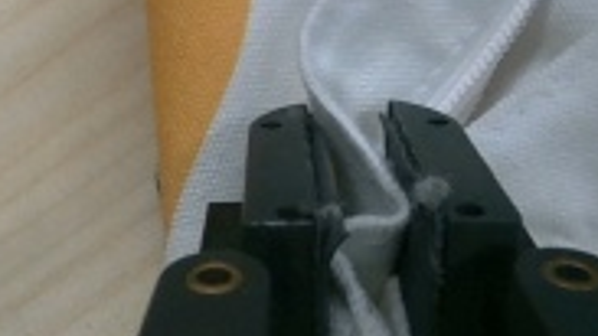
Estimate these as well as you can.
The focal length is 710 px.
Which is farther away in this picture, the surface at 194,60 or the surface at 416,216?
surface at 194,60
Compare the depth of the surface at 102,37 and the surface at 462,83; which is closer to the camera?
surface at 462,83
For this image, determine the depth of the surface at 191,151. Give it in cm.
12.6
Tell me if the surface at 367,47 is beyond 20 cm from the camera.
No.
